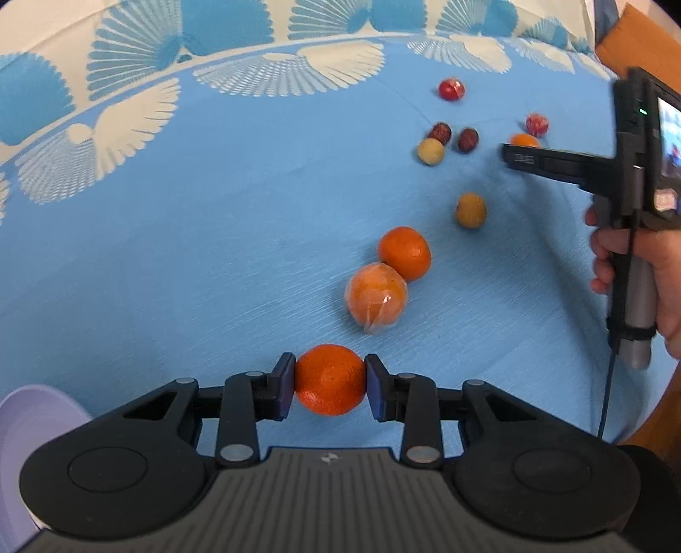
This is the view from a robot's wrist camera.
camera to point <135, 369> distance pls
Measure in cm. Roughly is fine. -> It's about 19 cm away.
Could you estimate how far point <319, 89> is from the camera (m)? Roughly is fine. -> 0.33 m, roughly.
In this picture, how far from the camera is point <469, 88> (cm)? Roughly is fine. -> Its depth is about 35 cm.
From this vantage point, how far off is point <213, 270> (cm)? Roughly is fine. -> About 22 cm from the camera.
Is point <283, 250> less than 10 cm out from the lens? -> no
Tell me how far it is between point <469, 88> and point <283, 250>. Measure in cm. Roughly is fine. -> I'd say 36 cm.
